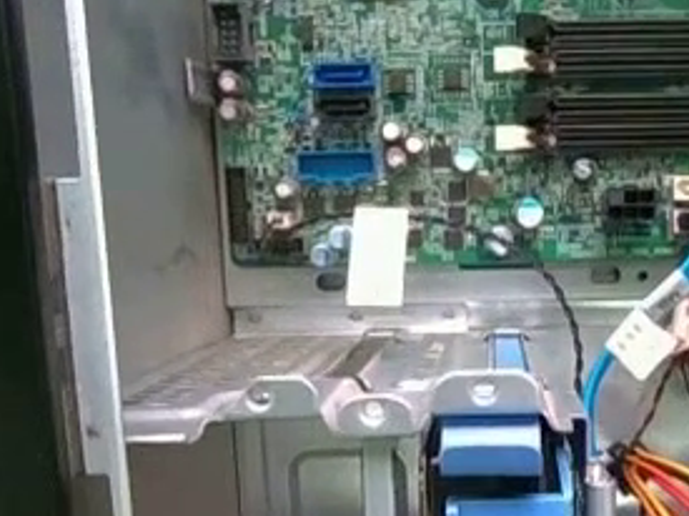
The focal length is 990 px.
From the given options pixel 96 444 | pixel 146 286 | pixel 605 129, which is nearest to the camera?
pixel 96 444

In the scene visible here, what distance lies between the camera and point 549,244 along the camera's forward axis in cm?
30.0

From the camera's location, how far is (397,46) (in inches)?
11.98

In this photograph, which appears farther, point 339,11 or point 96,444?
point 339,11

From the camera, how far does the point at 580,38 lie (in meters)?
0.291

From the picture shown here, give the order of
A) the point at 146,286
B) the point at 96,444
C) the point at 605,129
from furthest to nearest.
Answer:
the point at 605,129 > the point at 146,286 > the point at 96,444

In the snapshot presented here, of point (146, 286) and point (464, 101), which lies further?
point (464, 101)

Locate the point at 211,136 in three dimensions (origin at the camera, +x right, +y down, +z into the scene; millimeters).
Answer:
(-38, -35, 312)

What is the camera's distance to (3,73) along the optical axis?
0.153m

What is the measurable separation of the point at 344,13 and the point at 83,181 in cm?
16.4

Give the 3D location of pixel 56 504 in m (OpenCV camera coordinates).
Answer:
(-0.043, 0.038, 0.155)

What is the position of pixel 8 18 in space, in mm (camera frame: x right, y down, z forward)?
(-46, -33, 153)

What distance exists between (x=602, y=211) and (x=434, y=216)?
5.1 cm

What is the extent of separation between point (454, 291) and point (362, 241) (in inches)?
2.85

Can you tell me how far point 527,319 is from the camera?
31.1 centimetres

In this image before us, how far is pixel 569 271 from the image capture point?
1.013 feet

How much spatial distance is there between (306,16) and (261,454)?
0.137m

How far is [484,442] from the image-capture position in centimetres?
15.6

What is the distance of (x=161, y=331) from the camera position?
26.5 cm

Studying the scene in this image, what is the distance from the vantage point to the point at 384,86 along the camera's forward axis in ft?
1.000

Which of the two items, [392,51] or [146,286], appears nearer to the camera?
[146,286]

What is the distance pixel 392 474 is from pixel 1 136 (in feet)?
0.257

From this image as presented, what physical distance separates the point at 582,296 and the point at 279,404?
0.552 feet
